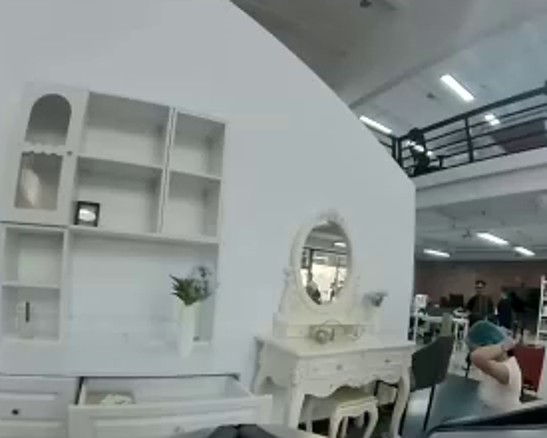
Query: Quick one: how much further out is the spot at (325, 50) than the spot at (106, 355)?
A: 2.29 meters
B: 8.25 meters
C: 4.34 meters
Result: C
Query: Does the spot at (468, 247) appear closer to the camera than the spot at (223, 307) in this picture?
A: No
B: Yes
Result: A
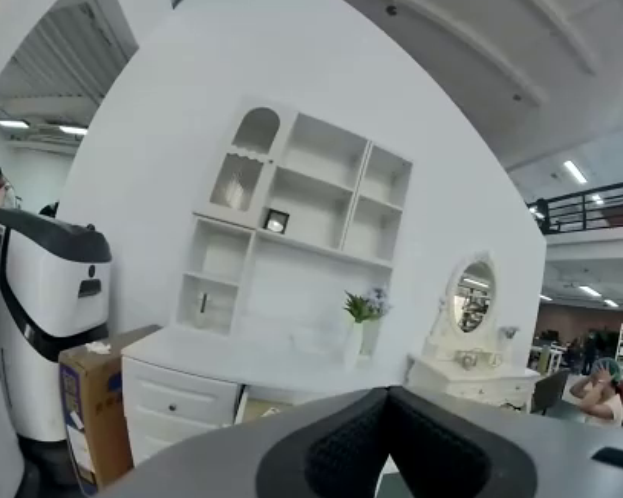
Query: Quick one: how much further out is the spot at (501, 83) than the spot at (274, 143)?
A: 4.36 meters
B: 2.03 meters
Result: B
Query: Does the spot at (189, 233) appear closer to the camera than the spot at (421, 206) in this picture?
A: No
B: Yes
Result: B
